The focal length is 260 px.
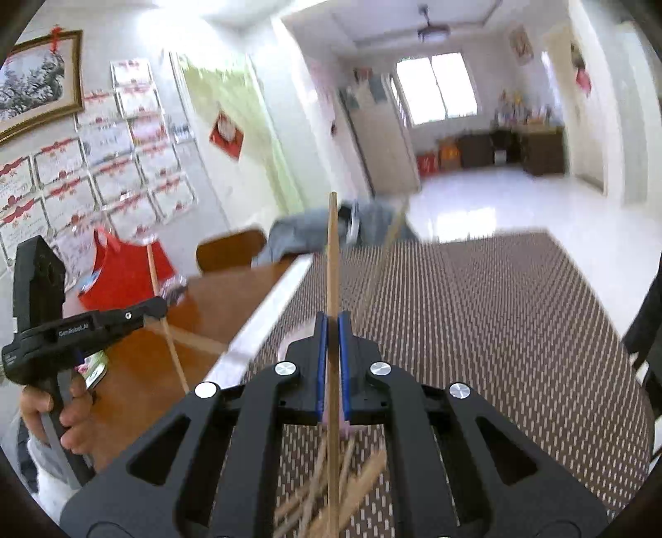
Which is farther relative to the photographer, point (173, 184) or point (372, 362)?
point (173, 184)

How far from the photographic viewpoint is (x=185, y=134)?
3.913 ft

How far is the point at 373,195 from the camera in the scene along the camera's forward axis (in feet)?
12.002

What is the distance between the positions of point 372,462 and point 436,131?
4.906 meters

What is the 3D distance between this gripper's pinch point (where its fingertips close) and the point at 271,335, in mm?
348

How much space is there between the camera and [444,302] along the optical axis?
0.374 m

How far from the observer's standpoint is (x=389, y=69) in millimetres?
3647

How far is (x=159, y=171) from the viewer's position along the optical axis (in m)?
1.037

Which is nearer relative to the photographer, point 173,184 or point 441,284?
point 441,284

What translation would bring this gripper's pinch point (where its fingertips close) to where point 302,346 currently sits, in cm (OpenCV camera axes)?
(-1.3, -0.2, -3.6)

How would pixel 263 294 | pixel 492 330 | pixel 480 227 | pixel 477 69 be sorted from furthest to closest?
pixel 477 69
pixel 480 227
pixel 263 294
pixel 492 330

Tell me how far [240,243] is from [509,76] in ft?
16.923

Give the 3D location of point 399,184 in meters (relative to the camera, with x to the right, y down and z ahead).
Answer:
(0.953, -1.011, 3.484)

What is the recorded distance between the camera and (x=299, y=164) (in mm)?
2205

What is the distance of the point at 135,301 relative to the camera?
2.295 feet

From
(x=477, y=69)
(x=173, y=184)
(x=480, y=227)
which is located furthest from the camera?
(x=477, y=69)

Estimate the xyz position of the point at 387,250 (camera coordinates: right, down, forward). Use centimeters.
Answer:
(12.6, -1.2, 57.8)

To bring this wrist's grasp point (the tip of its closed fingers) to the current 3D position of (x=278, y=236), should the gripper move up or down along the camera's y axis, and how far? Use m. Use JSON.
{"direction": "up", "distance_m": 0.101}

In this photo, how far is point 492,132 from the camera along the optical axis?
3.335 m

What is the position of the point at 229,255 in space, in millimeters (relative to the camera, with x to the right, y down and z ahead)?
(-431, 2, 1012)

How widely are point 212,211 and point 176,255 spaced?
377mm

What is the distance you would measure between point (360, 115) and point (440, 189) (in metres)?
1.525

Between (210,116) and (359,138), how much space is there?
7.585 ft

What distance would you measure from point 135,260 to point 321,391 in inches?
37.69

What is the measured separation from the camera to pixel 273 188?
2172mm

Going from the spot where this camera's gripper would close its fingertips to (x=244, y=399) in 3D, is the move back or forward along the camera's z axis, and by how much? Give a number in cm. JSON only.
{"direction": "back", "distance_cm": 6.6}

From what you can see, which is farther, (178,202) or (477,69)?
(477,69)
